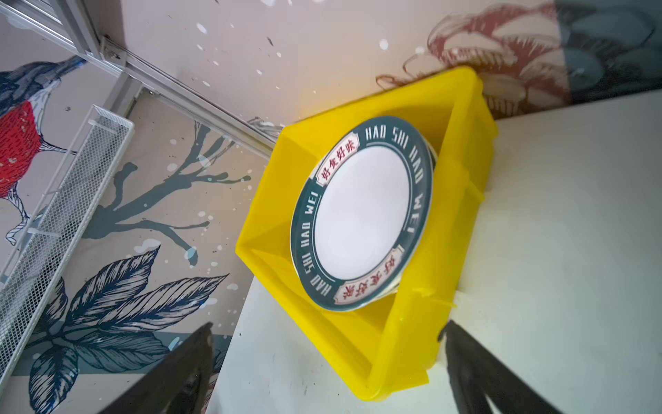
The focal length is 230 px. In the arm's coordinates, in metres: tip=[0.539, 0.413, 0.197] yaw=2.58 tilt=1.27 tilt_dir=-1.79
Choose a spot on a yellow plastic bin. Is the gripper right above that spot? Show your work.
Yellow plastic bin: pixel (389, 363)
Spot straight below the gripper: (485, 361)
Gap right in the picture ≈ -0.028 m
Gap up in the picture ≈ -0.003 m
Picture right, in the arm's axes = (cos(yaw), sin(yaw)) = (cos(2.58), sin(2.58)) = (-0.846, 0.533)
Picture up, in the arm's axes = (-sin(yaw), cos(yaw)) = (-0.533, -0.846)
Move = gap right × picture right + gap up × picture up = -0.028 × (-0.846, 0.533) + (-0.003) × (-0.533, -0.846) = (0.025, -0.012) m
New position = tip + move = (0.539, 0.413) + (0.025, -0.012) = (0.564, 0.401) m
Length of the move = √(0.025² + (-0.012)²) = 0.028 m
Lined up (within 0.02 m)? 0.028 ≥ 0.02, so no
